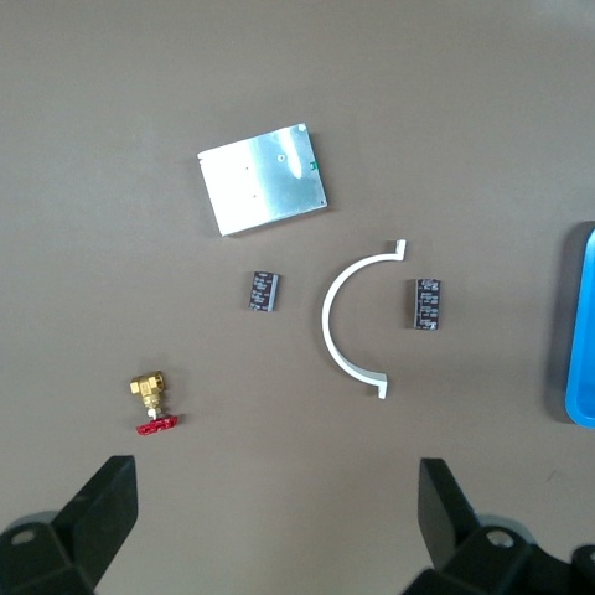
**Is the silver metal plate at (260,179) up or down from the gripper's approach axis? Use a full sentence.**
For pointing at the silver metal plate at (260,179), the required vertical shift in gripper coordinates is up.

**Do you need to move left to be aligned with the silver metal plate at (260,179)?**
Yes

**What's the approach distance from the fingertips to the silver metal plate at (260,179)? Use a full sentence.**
The gripper's remaining advance to be level with the silver metal plate at (260,179) is 41.3 cm.

